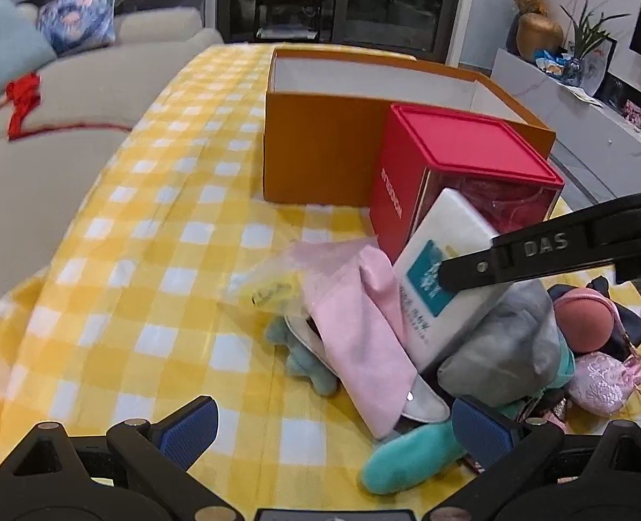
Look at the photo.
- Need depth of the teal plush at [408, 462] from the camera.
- 18.9 cm
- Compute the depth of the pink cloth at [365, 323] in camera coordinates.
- 24.5 cm
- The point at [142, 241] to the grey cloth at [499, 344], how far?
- 30.4 cm
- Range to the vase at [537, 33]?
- 193.1 cm
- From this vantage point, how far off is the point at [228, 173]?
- 43.7 cm
